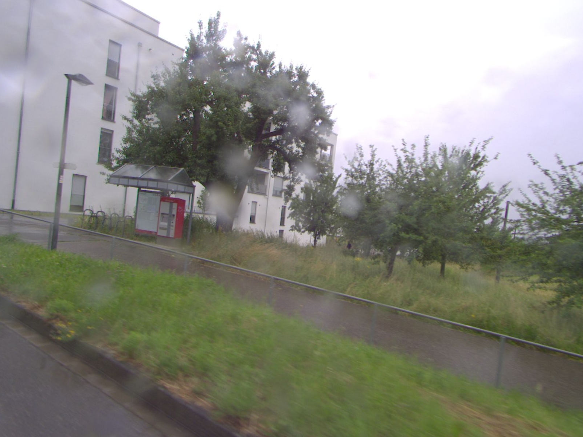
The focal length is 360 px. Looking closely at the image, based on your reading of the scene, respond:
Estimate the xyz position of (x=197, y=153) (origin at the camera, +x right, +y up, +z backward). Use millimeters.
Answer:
(-3907, 2616, -15296)

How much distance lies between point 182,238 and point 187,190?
1.91 meters

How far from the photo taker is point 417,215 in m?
12.7

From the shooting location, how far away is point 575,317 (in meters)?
11.0

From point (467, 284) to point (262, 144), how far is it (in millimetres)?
13818

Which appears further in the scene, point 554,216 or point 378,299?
point 554,216

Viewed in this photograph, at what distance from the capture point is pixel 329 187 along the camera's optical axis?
85.7 feet

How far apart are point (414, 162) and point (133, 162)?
1276 centimetres

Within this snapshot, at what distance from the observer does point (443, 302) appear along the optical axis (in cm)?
1061

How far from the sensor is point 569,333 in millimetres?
9742

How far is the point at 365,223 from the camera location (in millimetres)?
14681

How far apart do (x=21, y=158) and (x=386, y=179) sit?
21.5m

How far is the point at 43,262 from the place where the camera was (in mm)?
6269

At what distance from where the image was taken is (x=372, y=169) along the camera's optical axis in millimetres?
15865

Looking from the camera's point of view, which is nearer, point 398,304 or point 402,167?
point 398,304

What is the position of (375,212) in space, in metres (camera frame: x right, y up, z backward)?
(3.17, 0.23, -13.38)

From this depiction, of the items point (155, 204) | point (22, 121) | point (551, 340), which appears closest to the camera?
point (551, 340)

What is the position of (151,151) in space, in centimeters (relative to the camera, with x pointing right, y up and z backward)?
(-543, 249, -1431)

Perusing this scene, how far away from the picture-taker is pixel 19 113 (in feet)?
73.1

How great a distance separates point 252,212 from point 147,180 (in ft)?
89.3

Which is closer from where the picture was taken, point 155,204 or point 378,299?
point 378,299

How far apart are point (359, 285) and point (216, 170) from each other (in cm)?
751

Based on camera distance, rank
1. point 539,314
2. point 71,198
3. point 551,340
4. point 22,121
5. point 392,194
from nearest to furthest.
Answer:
1. point 551,340
2. point 539,314
3. point 392,194
4. point 22,121
5. point 71,198
